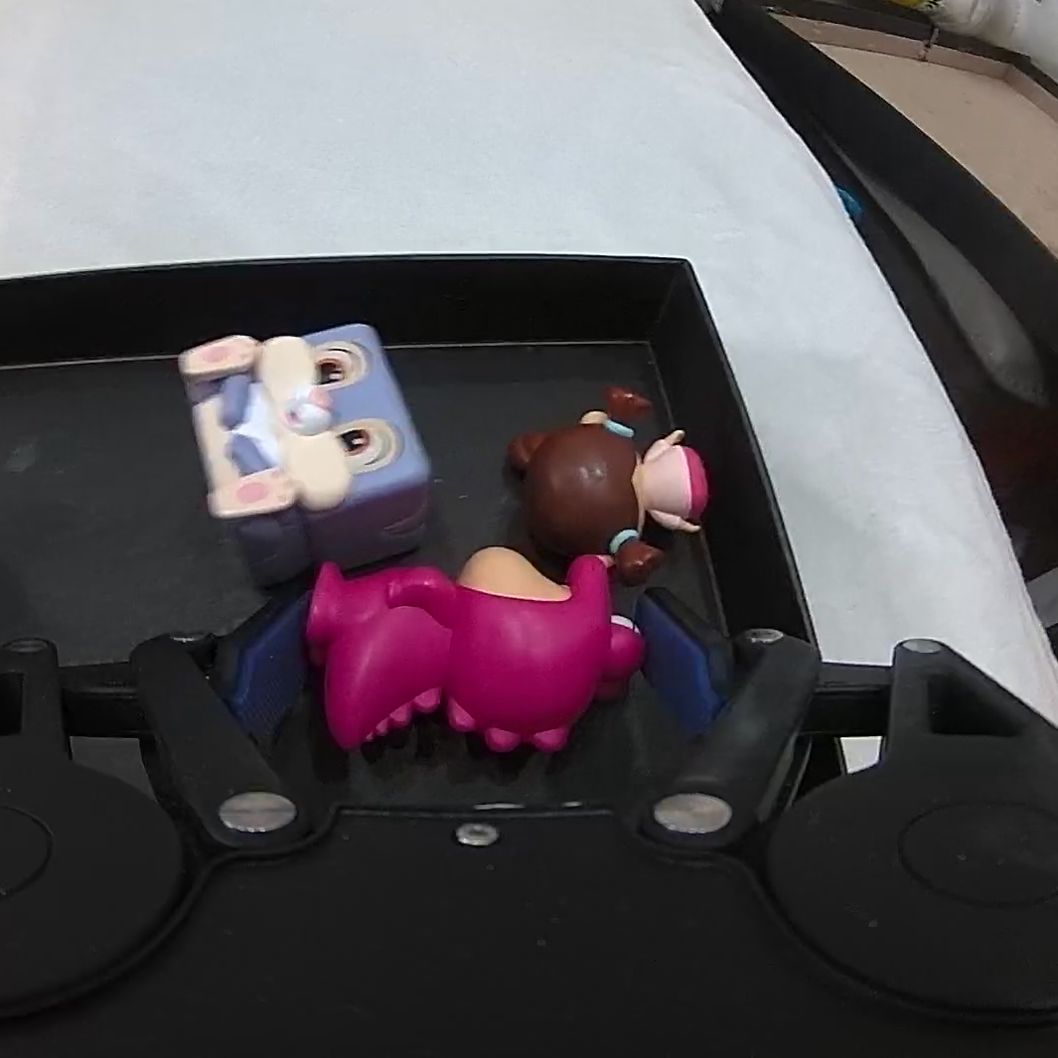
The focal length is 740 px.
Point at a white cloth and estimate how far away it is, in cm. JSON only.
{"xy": [408, 82], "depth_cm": 29.5}
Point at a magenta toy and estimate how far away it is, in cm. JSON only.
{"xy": [519, 652], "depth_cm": 11.7}
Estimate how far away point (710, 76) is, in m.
0.32
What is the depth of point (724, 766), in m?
0.06
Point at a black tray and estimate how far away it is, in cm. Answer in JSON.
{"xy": [22, 427], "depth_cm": 18.3}
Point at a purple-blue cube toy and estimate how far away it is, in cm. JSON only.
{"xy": [315, 463], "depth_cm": 14.5}
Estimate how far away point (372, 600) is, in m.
0.12
